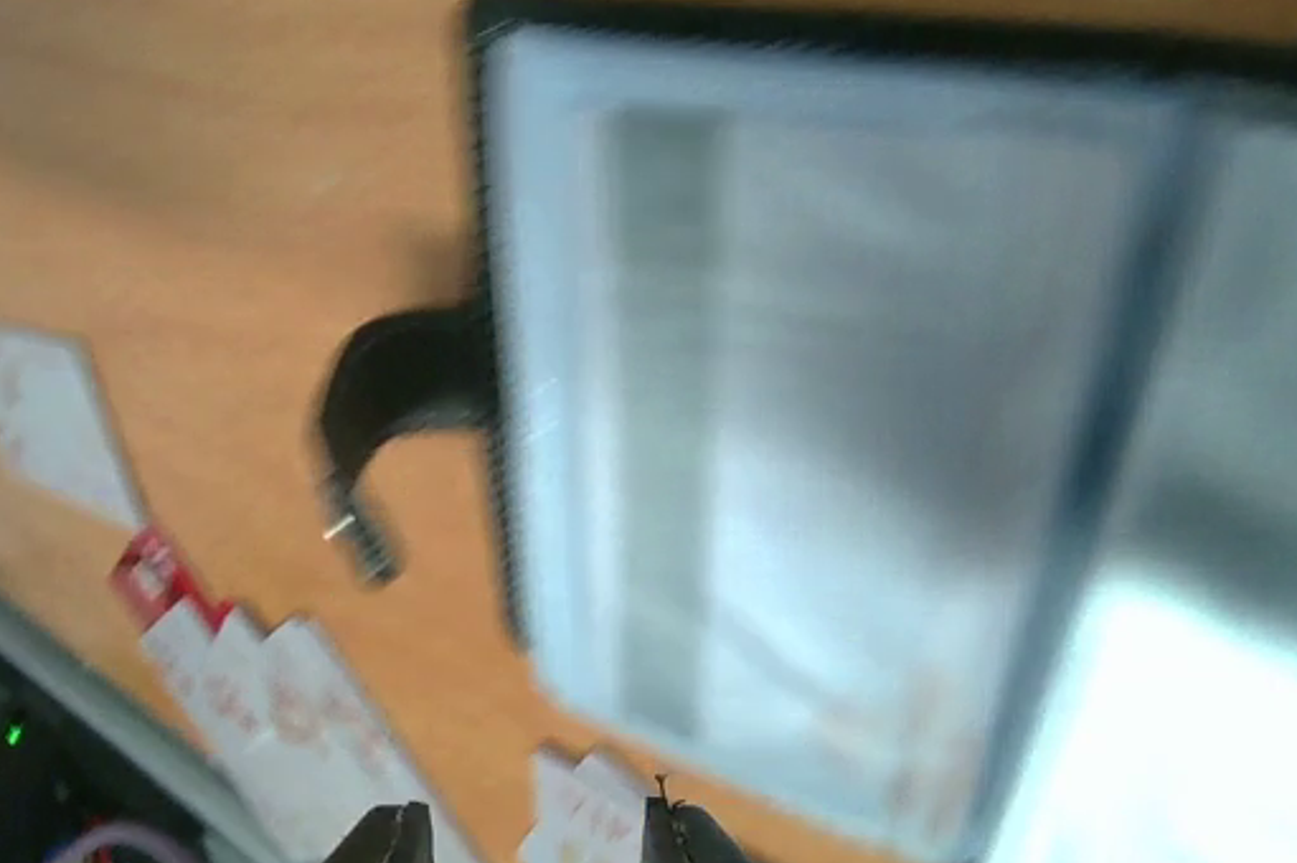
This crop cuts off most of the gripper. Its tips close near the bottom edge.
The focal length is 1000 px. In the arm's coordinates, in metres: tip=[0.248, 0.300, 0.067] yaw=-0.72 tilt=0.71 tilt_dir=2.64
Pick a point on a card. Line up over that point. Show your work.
Card: pixel (34, 382)
Where the gripper would land: (759, 634)
Offset right in the image ≈ -0.222 m
Offset up in the image ≈ -0.041 m, after correcting for the viewing angle (in raw pixels, the point is above the landing spot)
Image right, in the arm's axes = (cos(yaw), sin(yaw)) = (cos(-0.72), sin(-0.72)) = (0.752, -0.659)
Image up, in the arm's axes = (-sin(yaw), cos(yaw)) = (0.659, 0.752)
Move = offset right × image right + offset up × image up = -0.222 × (0.752, -0.659) + (-0.041) × (0.659, 0.752) = (-0.194, 0.115) m
Goal = tip + move = (0.248, 0.300) + (-0.194, 0.115) = (0.054, 0.415) m
Length of the move = √((-0.194)² + 0.115²) = 0.226 m
Lined up already (within 0.02 m)? 0.226 ≥ 0.02, so no
